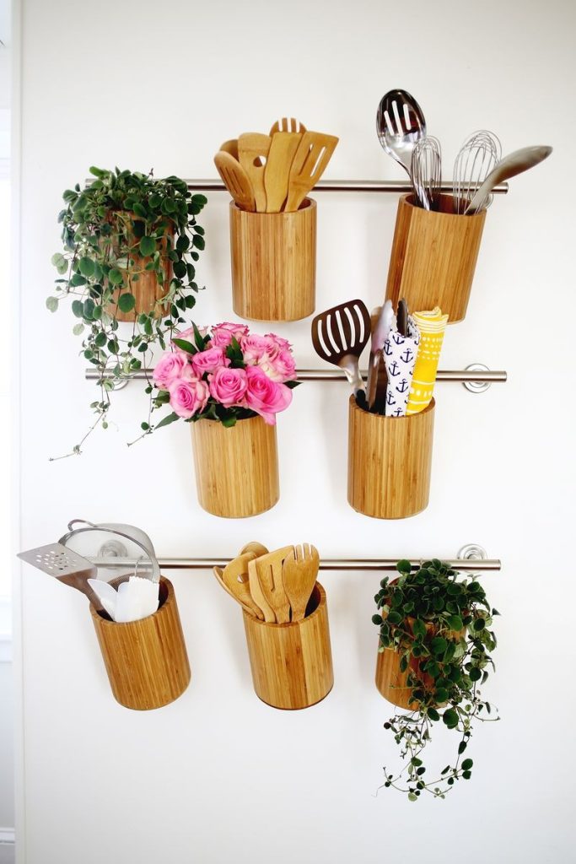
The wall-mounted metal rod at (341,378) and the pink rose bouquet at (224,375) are 0.22 metres apart.
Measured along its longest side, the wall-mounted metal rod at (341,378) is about 0.61 metres.
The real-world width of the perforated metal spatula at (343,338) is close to 0.08 metres.
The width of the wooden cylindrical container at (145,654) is 0.12 metres.
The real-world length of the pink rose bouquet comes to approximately 0.19 metres.
